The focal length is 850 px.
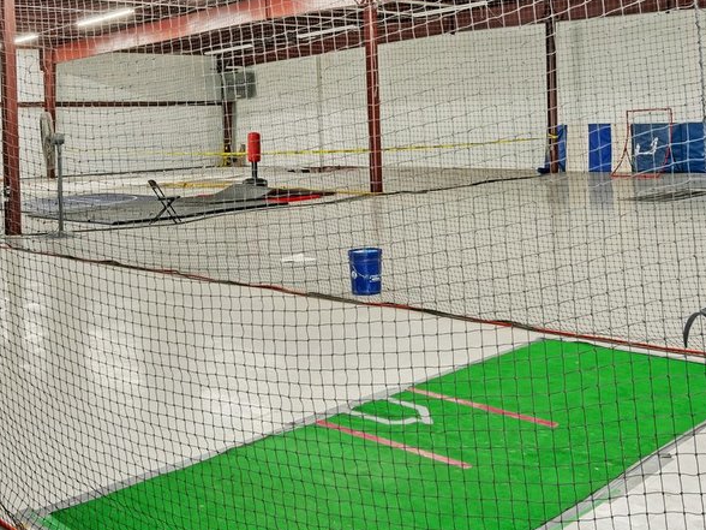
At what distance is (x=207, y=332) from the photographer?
5356mm

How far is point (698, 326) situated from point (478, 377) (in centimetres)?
157

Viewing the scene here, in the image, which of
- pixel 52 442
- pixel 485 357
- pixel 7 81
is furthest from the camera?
pixel 7 81

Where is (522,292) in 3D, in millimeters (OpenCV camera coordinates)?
(1251, 174, 6282)

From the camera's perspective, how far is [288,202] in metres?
11.1

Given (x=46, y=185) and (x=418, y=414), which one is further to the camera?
(x=46, y=185)

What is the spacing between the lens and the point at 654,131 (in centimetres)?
1402

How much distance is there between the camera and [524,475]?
10.7ft

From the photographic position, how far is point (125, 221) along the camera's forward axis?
1087cm

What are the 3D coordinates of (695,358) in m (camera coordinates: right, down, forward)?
(1.78, 0.46, 4.47)

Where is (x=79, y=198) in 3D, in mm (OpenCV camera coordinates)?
(-4131, -1057, 12996)

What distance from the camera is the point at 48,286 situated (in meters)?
7.12

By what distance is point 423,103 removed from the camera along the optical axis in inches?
630

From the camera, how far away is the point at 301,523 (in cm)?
296

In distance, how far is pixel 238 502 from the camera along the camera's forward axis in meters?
3.14

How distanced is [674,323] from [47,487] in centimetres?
365

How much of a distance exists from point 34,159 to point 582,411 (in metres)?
13.7

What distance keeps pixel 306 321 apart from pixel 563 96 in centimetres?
1239

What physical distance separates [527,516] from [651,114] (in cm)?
1393

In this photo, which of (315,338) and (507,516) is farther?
(315,338)

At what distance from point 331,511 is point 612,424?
1335 millimetres

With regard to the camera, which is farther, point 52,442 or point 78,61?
point 78,61

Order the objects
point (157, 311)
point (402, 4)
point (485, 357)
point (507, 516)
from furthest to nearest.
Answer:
point (402, 4)
point (157, 311)
point (485, 357)
point (507, 516)
